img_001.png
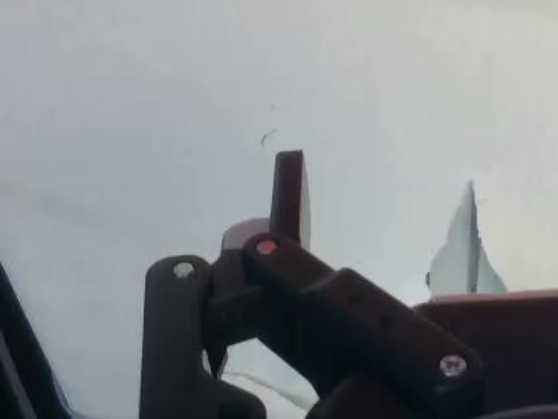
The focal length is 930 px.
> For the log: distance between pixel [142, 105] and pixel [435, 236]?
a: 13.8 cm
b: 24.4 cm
b
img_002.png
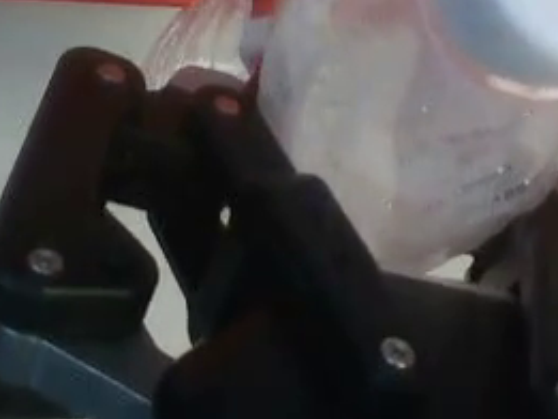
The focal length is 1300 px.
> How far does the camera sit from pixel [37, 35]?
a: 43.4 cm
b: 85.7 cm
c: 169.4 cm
a
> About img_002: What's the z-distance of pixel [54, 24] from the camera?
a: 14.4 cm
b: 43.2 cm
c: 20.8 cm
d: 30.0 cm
b
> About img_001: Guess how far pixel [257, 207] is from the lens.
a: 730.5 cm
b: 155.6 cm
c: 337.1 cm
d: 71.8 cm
d
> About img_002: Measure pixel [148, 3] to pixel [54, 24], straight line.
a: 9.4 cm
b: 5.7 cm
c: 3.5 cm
c
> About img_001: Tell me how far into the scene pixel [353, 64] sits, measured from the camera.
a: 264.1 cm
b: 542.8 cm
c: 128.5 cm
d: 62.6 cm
d
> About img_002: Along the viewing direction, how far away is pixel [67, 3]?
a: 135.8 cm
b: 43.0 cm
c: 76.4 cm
b
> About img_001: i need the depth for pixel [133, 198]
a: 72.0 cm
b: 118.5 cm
a
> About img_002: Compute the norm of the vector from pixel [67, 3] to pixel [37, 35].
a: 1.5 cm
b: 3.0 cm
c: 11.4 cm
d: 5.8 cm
a
